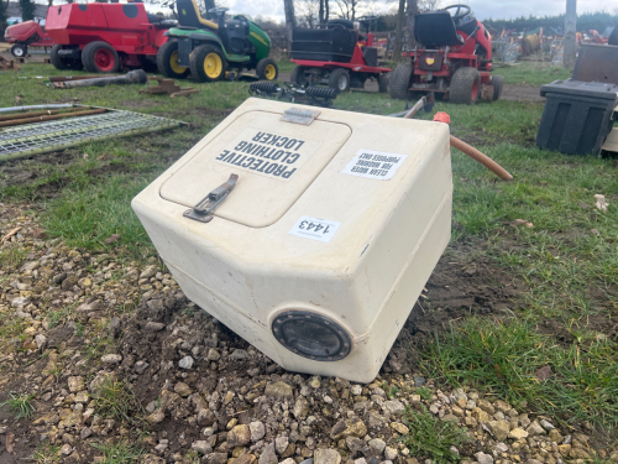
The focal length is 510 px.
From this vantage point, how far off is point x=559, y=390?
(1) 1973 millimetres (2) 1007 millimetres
(2)
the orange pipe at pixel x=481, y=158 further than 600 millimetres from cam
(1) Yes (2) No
(1)
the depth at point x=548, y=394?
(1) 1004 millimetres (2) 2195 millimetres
(1)
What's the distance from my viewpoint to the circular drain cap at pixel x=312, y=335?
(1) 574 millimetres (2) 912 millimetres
(2)
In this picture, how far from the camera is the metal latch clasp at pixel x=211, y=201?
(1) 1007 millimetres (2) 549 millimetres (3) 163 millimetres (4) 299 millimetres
(1)
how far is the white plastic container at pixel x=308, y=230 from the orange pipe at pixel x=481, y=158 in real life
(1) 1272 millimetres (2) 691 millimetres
(2)
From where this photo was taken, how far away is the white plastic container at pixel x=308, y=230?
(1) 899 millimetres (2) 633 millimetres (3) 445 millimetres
(1)
